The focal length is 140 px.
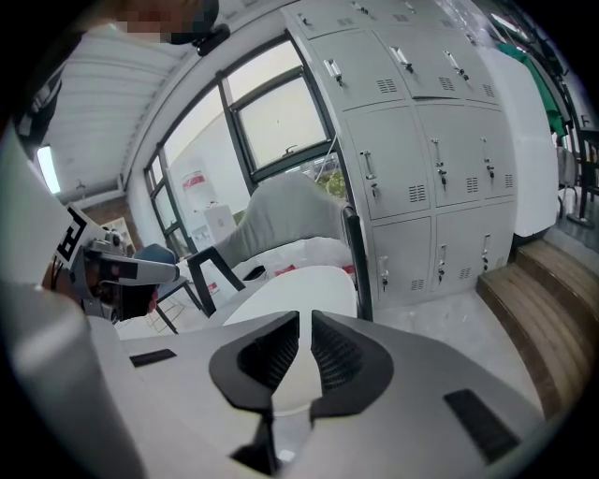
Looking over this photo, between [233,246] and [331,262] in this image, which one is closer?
[233,246]

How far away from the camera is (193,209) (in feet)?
3.456

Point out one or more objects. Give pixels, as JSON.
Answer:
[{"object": "cushion", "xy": [300, 286]}]

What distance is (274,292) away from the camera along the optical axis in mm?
429

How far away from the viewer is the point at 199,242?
3.476 ft

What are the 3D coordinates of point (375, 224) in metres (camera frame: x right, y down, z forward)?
(0.310, -0.067, 0.562)

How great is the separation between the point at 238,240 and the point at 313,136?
46.78 inches

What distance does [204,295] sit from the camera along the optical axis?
402mm

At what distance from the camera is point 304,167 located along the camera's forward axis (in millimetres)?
1306

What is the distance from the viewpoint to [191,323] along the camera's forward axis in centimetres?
107.8

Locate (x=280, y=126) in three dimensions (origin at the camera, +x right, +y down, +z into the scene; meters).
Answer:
(-0.223, -1.114, 1.166)

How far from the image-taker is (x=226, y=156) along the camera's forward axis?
1.418 metres

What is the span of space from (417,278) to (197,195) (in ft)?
5.298

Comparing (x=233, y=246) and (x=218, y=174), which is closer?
(x=233, y=246)

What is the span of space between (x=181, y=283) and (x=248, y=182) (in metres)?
1.166

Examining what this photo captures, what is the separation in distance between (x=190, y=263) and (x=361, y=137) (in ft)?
2.487

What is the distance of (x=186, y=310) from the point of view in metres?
1.295

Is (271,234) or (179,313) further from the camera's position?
(179,313)
